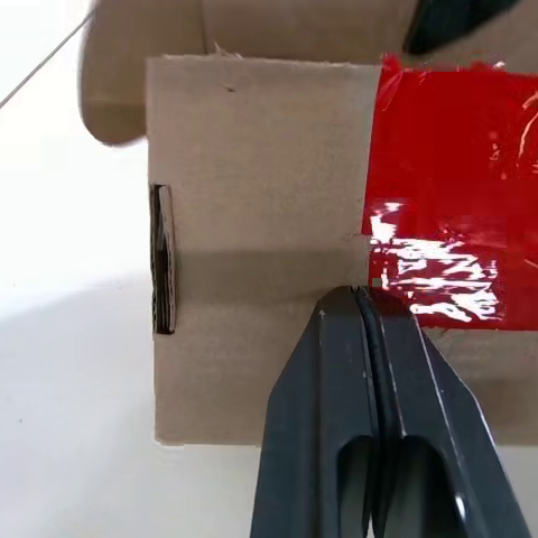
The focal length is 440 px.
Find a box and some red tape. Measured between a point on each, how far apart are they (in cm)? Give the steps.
Box: pixel (251, 161), depth: about 9.5 cm
Red tape: pixel (470, 146), depth: about 9.7 cm
Offset in the image plane: about 4.8 cm
Depth offset = 9.7 - 9.5 = 0.2 cm
Distance = sqrt(offset in the image plane^2 + depth offset^2) = sqrt(4.8^2 + 0.2^2) = 4.8 cm
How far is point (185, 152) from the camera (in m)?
0.095
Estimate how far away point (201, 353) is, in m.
0.098
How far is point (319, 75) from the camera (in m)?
0.094
